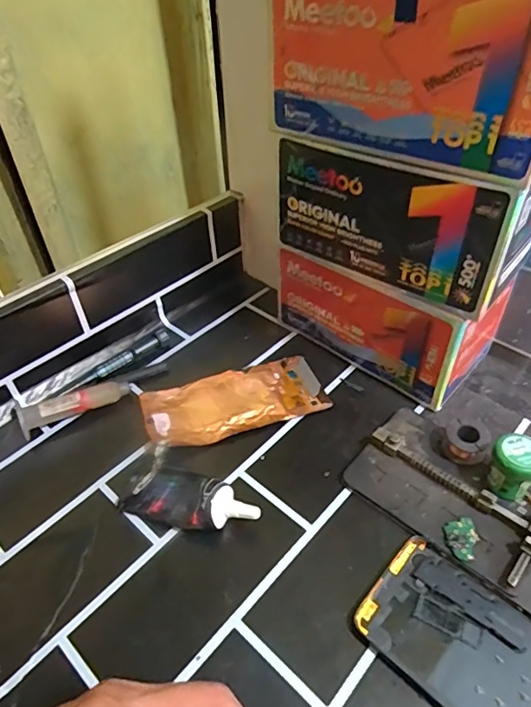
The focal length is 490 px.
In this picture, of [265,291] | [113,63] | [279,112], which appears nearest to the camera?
[279,112]

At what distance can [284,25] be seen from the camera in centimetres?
29.8

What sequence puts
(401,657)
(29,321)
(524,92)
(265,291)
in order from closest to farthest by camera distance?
(524,92) → (401,657) → (29,321) → (265,291)

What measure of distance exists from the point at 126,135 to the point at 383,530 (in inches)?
29.19

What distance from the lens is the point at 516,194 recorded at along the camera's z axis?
275 mm

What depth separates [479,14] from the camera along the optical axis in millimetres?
236

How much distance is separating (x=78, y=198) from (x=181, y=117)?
10.28 inches

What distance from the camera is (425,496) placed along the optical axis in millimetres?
345

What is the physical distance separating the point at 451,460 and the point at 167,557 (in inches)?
8.41

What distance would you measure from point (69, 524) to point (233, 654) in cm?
14.5

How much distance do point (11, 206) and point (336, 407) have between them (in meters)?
0.600

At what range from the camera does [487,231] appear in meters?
0.296

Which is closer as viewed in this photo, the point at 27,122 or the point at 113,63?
the point at 27,122

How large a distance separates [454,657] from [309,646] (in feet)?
0.267

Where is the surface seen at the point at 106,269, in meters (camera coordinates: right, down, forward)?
(-0.137, -0.073, 0.426)

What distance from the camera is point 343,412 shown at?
0.411 m

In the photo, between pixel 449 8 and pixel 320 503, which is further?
pixel 320 503

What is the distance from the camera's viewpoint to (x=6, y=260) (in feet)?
2.577

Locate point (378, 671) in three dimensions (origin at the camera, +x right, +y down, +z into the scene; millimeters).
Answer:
(63, 177, 274)

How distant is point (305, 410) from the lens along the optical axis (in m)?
0.410

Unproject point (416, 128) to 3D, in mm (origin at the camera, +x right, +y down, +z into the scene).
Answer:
(87, -130, 284)

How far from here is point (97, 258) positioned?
16.55 inches

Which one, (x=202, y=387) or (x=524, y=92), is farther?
(x=202, y=387)
